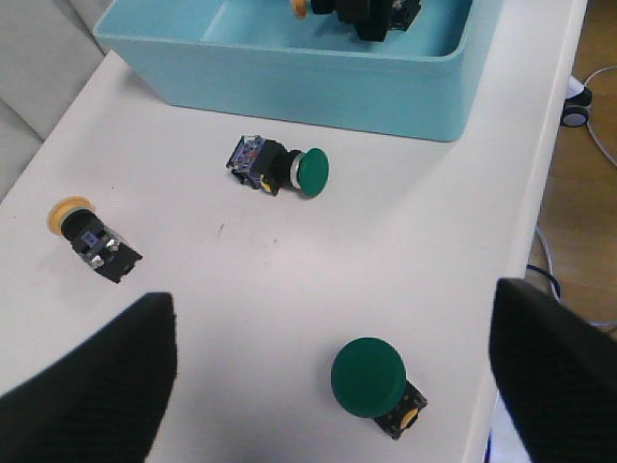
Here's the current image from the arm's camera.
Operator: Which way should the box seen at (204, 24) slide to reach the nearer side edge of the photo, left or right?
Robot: left
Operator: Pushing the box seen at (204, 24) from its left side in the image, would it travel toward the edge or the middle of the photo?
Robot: the middle
